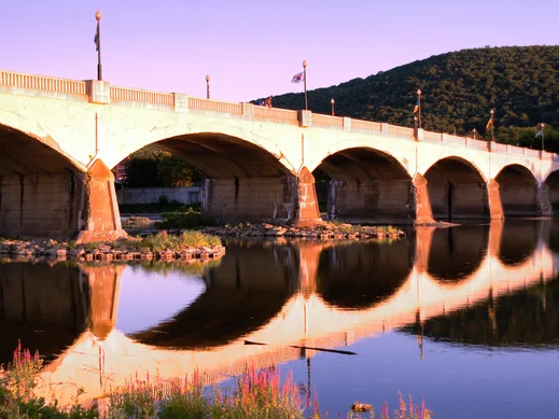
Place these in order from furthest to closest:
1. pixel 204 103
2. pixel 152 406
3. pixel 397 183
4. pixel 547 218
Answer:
pixel 547 218 > pixel 397 183 > pixel 204 103 > pixel 152 406

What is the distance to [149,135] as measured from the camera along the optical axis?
35.1 m

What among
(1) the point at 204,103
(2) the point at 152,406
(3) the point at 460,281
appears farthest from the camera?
(1) the point at 204,103

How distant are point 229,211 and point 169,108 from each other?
15.1 m

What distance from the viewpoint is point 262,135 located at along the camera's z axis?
42.7 m

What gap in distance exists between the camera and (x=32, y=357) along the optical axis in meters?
11.7

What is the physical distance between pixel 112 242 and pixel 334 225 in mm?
17821

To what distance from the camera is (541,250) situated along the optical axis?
106 ft

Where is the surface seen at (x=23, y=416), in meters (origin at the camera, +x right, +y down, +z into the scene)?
(-2.43, 1.96, 7.12)

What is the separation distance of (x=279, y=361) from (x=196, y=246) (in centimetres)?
1980

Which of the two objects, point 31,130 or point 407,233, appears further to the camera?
point 407,233

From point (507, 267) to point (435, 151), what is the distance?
37.0m

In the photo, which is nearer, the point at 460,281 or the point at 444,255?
the point at 460,281

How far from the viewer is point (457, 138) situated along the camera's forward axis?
213ft

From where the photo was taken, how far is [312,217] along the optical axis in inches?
1833

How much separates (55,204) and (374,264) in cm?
1512

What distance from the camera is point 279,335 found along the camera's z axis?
13.7m

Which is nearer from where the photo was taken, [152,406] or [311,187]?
[152,406]

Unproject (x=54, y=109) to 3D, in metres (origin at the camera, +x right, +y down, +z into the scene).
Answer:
(-9.10, -4.05, 30.37)

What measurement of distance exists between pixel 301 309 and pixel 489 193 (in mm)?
57850

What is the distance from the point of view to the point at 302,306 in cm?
1701

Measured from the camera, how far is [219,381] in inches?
401

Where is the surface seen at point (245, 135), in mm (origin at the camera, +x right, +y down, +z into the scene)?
(-1887, -4071, 41004)
